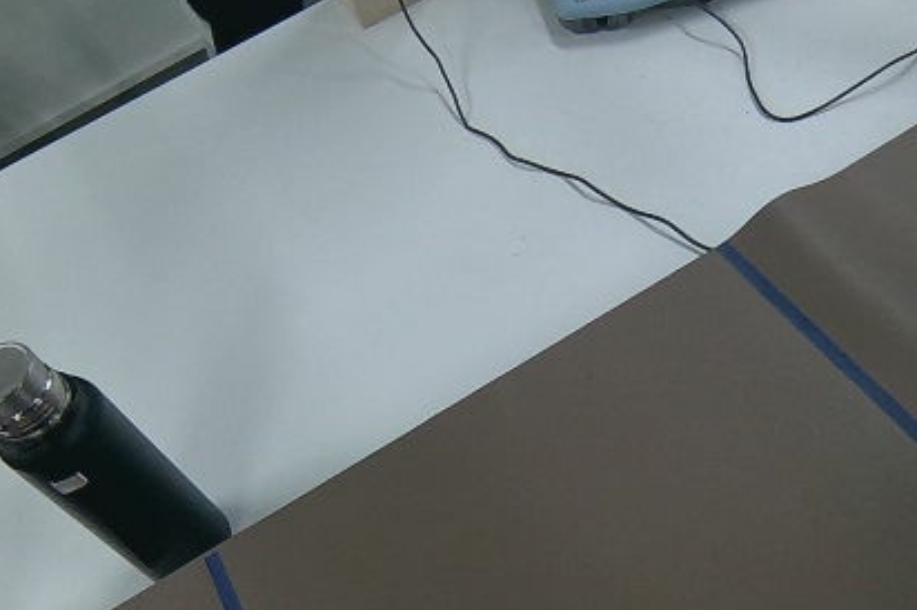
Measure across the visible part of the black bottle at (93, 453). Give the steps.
Actual size ≈ 6.5 cm
Endpoints: (50, 497), (128, 420)
Size in pixels = √((128 - 50)² + (497 - 420)²) = 110 px
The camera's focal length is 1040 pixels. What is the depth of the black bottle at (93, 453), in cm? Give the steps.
Depth = focal length × actual size / size in pixels = 1040 × 6.5 / 110 = 61.5 cm
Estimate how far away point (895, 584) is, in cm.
56.6
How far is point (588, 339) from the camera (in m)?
0.699
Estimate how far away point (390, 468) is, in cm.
67.2
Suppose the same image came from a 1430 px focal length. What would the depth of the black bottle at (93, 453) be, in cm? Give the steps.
Depth = focal length × actual size / size in pixels = 1430 × 6.5 / 110 = 84.5 cm
